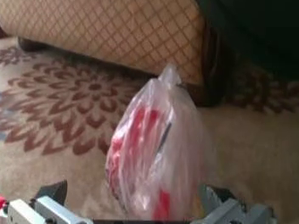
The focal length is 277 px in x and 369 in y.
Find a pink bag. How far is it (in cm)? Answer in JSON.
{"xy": [154, 146], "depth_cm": 32.6}
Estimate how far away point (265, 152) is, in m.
0.502
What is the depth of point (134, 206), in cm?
31.8
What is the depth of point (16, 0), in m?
0.959
